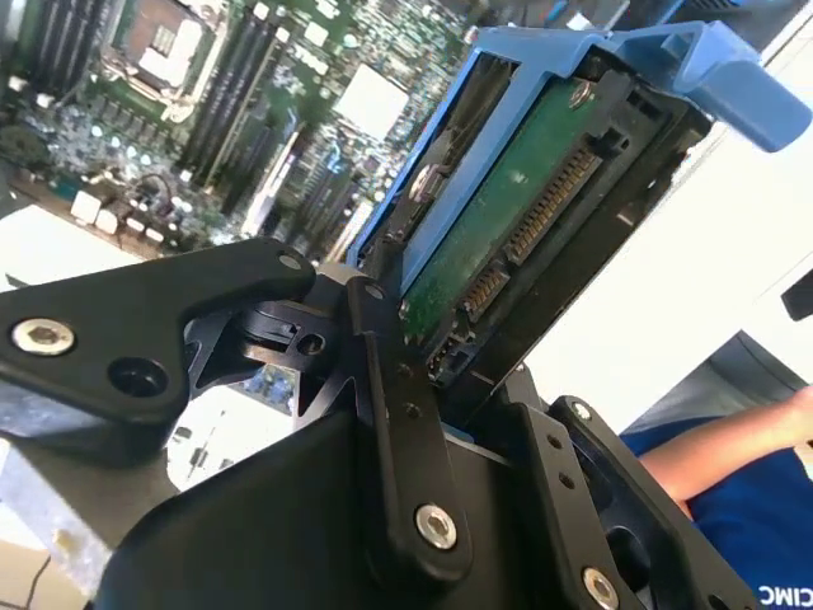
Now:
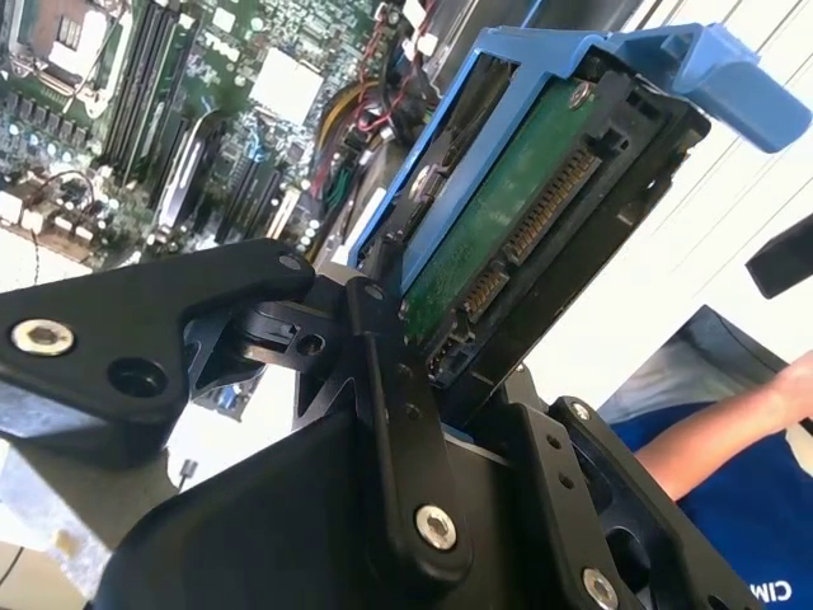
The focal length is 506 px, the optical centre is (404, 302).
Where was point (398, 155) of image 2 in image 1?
hidden
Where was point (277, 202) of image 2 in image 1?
[350, 212]
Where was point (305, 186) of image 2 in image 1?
[379, 197]
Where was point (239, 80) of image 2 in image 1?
[324, 93]
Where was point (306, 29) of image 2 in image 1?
[396, 48]
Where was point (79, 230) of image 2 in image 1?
[149, 232]
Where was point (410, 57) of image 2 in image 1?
hidden
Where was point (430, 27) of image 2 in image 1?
hidden
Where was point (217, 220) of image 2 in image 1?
[286, 227]
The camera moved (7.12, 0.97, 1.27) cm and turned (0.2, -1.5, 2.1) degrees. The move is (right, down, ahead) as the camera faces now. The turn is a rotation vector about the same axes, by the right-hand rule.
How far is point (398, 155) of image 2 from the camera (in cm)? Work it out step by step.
In image 1: hidden, so can't triangulate
Estimated depth ≈ 36.1 cm
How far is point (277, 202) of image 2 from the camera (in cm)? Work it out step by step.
In image 1: (350, 212)
Lens distortion: small
Corrected for the turn = (350, 212) rotated by (-0.2, 1.5, -2.1) degrees = (360, 216)
Shift in x = 360 - 277 = 83 px
Pixels from centre = 360 - 404 = -44 px
Depth = (focal length × move right - pixels from centre × move ahead) / shift = (506 × 7.12 - (-44) × 1.27) / 83 = (3602.72 - (-55.88)) / 83 = 3658.6 / 83 = 44.1 cm
